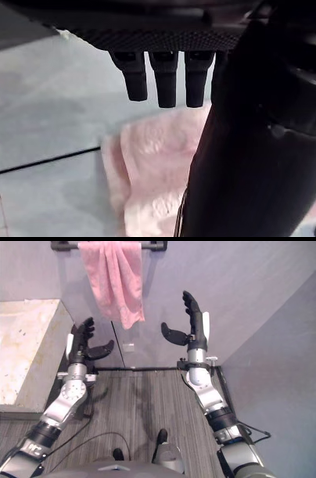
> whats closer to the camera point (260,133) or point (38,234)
point (260,133)
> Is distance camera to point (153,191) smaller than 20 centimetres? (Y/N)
N
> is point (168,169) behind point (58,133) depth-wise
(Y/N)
N
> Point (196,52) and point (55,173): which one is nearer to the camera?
point (196,52)
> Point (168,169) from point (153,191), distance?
4.0 centimetres
